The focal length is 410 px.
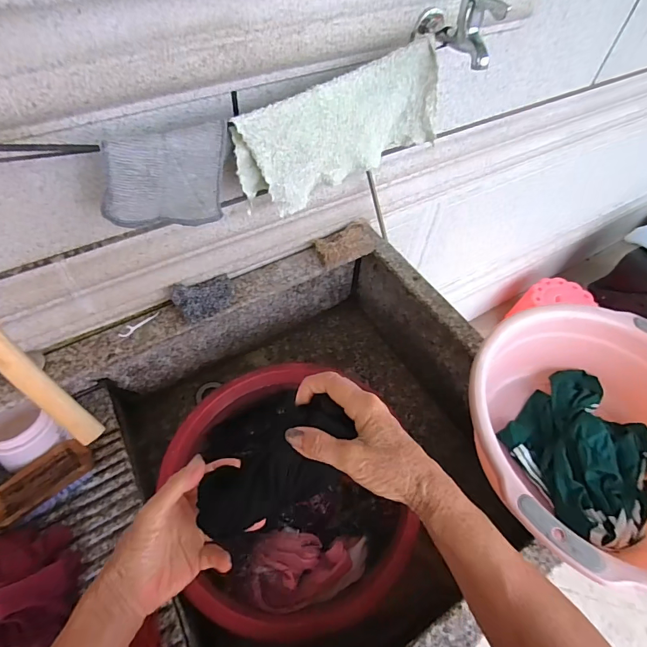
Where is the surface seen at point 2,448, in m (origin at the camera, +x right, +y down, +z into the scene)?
(-0.438, 0.171, 0.563)

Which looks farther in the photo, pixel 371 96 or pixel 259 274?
pixel 259 274

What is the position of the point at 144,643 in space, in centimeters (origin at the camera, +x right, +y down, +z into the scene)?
(-18.0, 32.1, 41.3)

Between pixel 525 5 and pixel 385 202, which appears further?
pixel 385 202

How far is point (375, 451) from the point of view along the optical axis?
1.001 feet

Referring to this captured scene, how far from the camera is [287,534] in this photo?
594 millimetres

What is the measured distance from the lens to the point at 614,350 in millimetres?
572

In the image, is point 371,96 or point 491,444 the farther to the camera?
point 371,96

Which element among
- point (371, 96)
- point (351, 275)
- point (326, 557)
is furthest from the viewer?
point (351, 275)

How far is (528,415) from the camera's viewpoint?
0.561 metres

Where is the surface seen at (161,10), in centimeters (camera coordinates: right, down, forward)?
(-15.2, -29.3, 38.6)

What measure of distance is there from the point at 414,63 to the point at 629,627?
4.743 ft

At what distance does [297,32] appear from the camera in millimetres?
459

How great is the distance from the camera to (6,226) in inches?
18.41

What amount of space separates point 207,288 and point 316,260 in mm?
200

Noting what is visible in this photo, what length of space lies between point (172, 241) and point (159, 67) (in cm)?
22.4

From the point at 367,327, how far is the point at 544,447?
0.455 m

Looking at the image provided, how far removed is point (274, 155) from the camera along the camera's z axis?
0.504 meters

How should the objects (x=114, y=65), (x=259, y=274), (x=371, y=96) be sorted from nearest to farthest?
(x=114, y=65) < (x=371, y=96) < (x=259, y=274)

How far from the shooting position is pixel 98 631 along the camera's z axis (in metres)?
0.295

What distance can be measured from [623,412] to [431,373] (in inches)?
11.77

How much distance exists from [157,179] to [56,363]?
0.342 metres

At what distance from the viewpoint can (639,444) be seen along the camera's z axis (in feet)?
1.714
